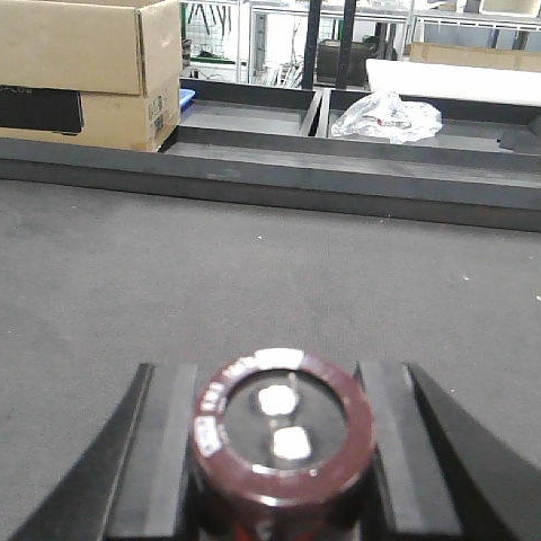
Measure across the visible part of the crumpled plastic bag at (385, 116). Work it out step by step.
Real span ≈ 28.9 cm
Opposite edges: (343, 112), (442, 123)
Span in the image = √((442 - 343)² + (123 - 112)²) = 100 px
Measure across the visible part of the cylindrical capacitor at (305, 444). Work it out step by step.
Real span ≈ 2.7 cm
Opposite edges: (192, 444), (374, 444)
Span in the image = 374 - 192 = 182 px
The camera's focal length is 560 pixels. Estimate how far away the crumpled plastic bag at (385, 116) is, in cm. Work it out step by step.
Distance = focal length · real span / span in the image = 560 · 28.9 / 100 = 161.8 cm
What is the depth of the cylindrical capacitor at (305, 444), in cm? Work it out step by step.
Distance = focal length · real span / span in the image = 560 · 2.7 / 182 = 8.3 cm
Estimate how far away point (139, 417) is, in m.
0.09
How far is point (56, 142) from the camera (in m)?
0.98
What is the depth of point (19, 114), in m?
0.96
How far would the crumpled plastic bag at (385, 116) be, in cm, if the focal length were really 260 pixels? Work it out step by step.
Distance = focal length · real span / span in the image = 260 · 28.9 / 100 = 75.1 cm
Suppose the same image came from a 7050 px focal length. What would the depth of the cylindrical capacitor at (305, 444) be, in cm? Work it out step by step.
Distance = focal length · real span / span in the image = 7050 · 2.7 / 182 = 104.6 cm
